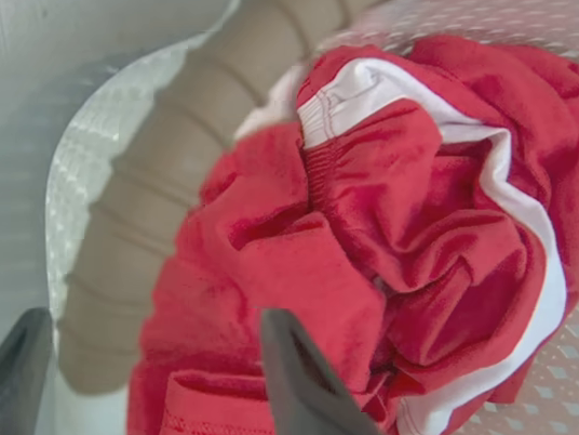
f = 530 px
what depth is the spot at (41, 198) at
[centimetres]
20.0 cm
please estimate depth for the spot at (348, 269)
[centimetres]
18.6 cm
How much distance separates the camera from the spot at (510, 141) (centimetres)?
21.3 cm
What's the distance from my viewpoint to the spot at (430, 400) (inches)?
8.8 in
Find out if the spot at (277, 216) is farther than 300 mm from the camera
No
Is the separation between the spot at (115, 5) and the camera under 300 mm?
Yes
